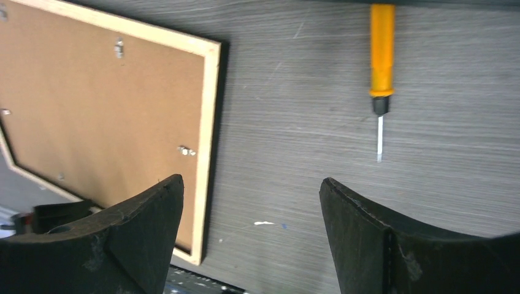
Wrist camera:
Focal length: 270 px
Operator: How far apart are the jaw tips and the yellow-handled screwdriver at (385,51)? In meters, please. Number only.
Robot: 0.146
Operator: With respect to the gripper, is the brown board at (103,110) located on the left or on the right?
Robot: left
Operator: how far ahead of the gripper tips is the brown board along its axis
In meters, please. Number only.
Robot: 0.189
